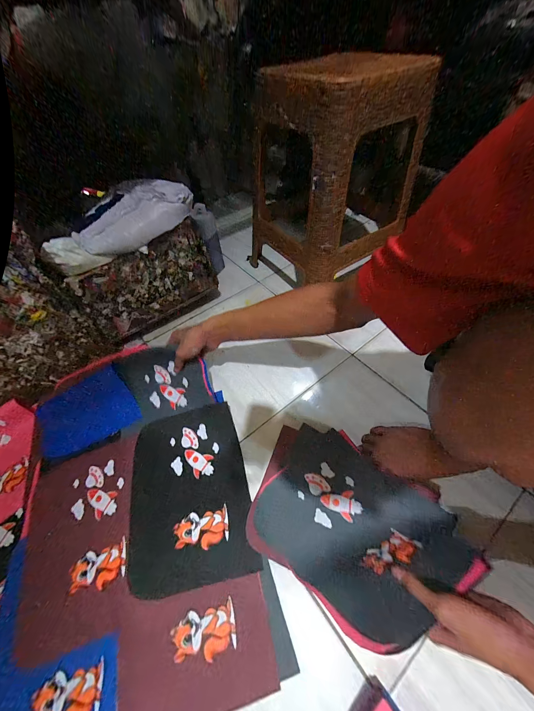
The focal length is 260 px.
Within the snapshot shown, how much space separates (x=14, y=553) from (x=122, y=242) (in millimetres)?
631

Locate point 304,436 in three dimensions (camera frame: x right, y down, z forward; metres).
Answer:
(0.076, 0.163, 0.522)

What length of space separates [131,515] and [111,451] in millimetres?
141

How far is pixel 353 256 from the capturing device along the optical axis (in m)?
0.665

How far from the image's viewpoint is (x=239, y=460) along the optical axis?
0.536 metres

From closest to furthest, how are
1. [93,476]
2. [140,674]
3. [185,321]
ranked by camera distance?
[140,674] → [93,476] → [185,321]

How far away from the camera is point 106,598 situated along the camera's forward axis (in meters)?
0.421

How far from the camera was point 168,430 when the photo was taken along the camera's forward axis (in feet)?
1.841

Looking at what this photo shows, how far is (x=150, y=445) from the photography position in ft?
1.800

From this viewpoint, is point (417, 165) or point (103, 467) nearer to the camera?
point (417, 165)

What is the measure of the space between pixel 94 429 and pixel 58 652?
34.7 cm

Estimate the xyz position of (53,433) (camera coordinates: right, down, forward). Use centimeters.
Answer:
(-47.9, 17.6, 58.5)

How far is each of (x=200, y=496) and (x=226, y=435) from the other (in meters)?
0.122

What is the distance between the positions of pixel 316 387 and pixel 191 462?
320mm

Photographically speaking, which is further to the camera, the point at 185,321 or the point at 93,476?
the point at 185,321

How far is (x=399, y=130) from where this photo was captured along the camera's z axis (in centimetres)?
32.9

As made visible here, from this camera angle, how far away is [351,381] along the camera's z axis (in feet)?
2.087

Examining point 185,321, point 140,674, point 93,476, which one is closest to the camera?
point 140,674

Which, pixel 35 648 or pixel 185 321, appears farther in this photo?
pixel 185 321

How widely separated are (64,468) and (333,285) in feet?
2.110

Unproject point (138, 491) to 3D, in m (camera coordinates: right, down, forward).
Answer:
(-0.250, 0.265, 0.504)

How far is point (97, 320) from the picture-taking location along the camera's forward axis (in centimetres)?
64.7

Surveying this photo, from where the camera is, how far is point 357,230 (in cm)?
59.8
